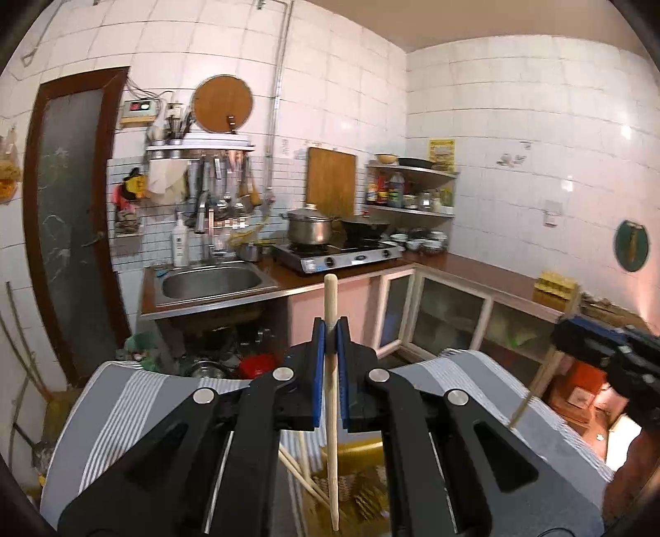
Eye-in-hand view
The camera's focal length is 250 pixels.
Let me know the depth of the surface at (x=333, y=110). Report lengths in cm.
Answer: About 157.6 centimetres.
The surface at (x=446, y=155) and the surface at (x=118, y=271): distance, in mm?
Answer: About 2447 millimetres.
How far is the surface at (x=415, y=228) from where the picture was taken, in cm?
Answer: About 215.7 centimetres.
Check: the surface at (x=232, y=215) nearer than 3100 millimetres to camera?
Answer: Yes.
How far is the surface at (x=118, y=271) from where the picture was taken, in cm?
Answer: About 102.2 centimetres.
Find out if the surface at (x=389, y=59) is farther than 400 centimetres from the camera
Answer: No.
